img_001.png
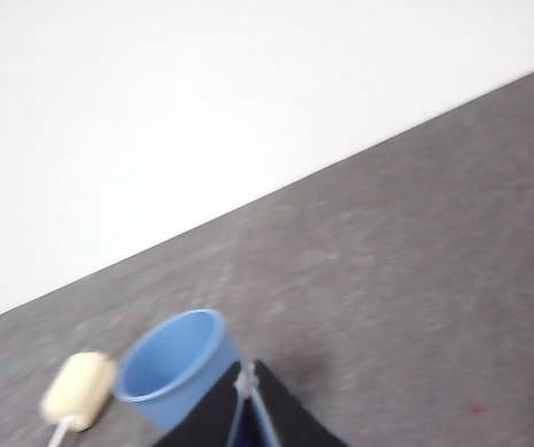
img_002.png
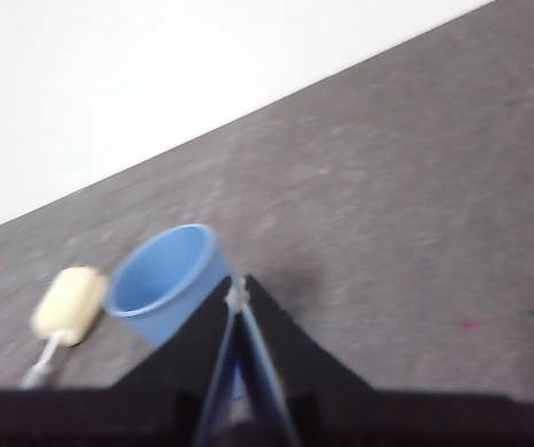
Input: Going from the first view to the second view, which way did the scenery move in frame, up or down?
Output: up
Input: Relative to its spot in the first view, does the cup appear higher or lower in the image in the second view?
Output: higher
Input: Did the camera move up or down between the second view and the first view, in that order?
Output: up
